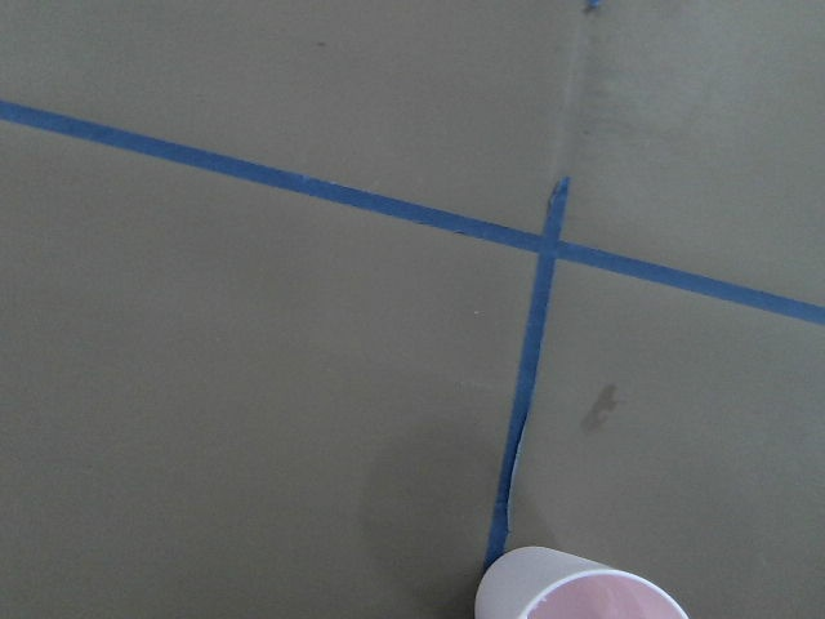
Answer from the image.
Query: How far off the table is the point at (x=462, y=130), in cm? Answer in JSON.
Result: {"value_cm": 0}
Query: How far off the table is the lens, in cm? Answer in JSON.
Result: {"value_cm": 30}
